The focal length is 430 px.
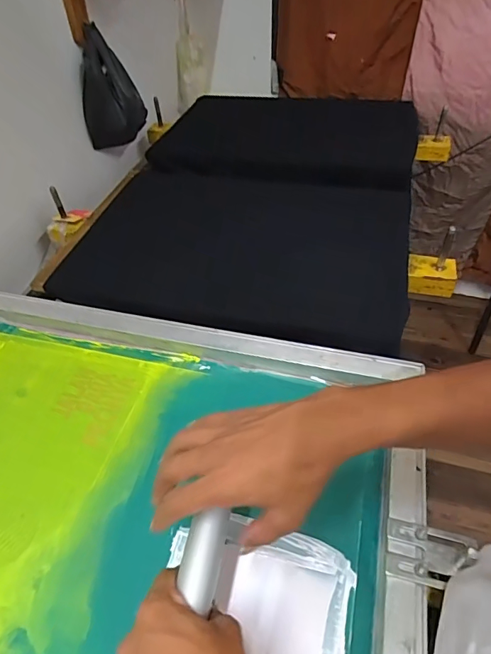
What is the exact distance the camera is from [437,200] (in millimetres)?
1503

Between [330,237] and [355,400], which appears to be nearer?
[355,400]

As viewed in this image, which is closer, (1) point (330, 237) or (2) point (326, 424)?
(2) point (326, 424)

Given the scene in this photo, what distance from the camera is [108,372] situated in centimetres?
59.5

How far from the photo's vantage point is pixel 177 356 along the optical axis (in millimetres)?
606

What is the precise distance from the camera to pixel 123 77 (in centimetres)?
100.0

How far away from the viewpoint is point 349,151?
1297mm

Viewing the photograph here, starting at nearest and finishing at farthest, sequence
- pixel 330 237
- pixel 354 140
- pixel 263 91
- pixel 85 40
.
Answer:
pixel 330 237 → pixel 85 40 → pixel 354 140 → pixel 263 91

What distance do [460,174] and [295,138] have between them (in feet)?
1.859

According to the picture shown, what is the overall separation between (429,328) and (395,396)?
5.038 ft

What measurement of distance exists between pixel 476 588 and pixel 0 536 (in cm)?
44.8

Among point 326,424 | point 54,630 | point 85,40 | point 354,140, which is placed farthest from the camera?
point 354,140

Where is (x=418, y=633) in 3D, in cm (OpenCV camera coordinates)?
(14.4, 25.4, 36.0)

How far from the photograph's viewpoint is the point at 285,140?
1.290m

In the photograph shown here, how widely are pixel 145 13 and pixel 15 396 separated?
1.208 metres

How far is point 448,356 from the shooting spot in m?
1.625

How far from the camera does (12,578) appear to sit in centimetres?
42.6

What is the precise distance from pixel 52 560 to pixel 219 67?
1453mm

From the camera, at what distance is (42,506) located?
47.2 cm

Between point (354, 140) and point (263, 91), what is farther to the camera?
point (263, 91)

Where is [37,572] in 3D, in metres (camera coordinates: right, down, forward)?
(-0.204, 0.242, 0.427)

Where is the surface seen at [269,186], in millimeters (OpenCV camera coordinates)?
(51, -303, 935)

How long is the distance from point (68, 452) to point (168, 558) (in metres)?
0.175
